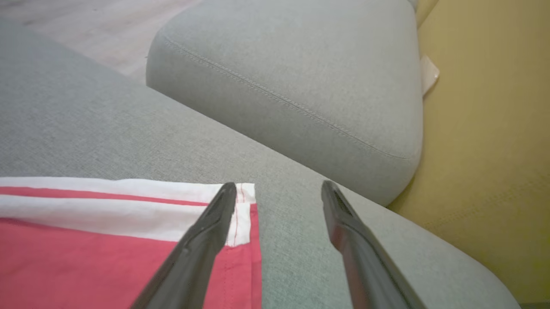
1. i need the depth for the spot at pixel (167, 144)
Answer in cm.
About 20.1 cm
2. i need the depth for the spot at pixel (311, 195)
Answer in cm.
About 22.2 cm
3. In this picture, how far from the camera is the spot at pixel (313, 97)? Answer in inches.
About 14.0 in
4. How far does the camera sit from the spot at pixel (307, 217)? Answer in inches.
About 8.0 in
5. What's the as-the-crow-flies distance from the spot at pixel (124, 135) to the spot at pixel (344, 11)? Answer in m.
About 0.617 m
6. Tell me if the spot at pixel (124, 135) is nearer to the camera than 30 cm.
Yes
